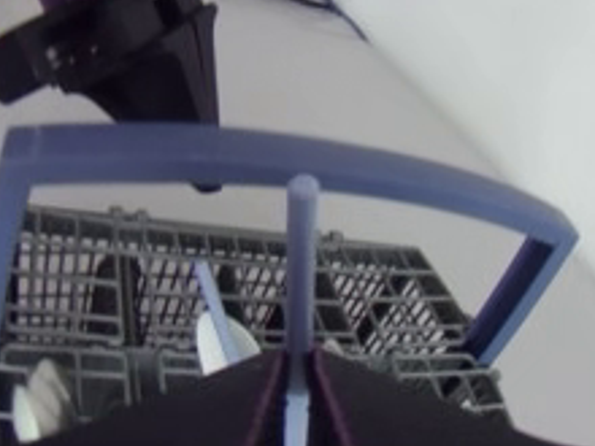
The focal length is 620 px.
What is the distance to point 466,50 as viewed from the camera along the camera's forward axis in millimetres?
776

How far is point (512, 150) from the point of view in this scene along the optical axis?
0.730 metres

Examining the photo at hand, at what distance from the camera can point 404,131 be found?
2.396ft

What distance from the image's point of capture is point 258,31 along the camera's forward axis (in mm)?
804

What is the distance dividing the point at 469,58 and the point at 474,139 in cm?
10.9

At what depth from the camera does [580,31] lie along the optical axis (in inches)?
24.95

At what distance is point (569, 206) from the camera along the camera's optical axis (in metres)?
0.667

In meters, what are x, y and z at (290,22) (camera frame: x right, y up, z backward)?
(-0.010, 0.296, -0.878)

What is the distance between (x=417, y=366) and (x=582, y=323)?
1.207 ft

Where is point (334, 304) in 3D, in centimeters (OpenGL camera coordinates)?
(1.6, -3.7, -27.7)

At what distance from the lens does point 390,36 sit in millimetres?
894

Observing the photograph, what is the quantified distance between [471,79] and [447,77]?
4.6 cm

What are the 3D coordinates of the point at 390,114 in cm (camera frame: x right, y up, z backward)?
(11.5, 13.4, -74.8)

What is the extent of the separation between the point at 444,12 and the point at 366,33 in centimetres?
16.7

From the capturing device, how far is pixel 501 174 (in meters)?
0.742

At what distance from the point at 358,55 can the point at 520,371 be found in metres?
0.542

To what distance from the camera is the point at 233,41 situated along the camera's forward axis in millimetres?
753
